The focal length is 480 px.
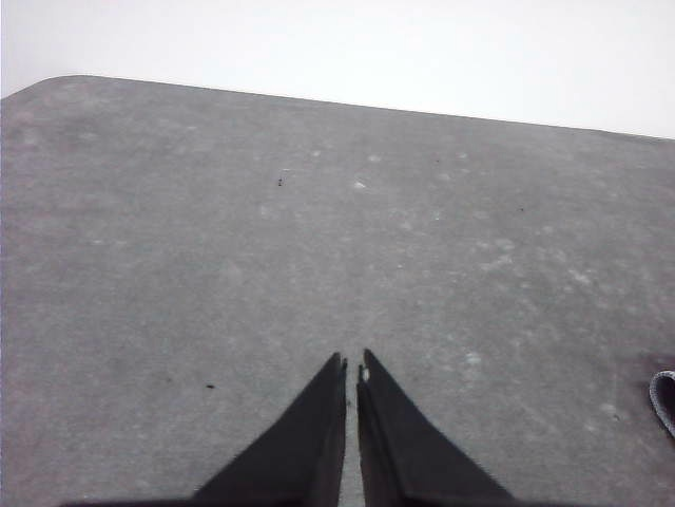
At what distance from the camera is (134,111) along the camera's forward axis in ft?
1.917

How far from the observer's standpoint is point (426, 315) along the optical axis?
1.058 feet

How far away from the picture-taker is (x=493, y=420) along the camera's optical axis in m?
0.256

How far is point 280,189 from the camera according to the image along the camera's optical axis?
45.2 centimetres

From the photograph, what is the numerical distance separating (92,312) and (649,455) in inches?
12.58

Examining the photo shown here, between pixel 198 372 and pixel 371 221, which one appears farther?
pixel 371 221

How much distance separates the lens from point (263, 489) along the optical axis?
0.228 feet

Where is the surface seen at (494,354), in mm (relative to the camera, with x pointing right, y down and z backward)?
(89, 63, -298)

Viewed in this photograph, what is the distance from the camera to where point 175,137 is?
1.732ft

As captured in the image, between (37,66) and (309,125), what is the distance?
15.73 inches

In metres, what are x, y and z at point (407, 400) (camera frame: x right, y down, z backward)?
(0.012, 0.030, -0.098)

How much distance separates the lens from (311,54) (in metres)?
0.663

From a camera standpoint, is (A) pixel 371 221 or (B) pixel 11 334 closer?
(B) pixel 11 334

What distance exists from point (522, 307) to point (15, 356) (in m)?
0.313

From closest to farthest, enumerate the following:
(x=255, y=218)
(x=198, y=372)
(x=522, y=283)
1. (x=198, y=372)
2. (x=522, y=283)
3. (x=255, y=218)

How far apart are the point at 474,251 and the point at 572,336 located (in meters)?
0.105

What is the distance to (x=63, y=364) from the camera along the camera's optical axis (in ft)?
0.835
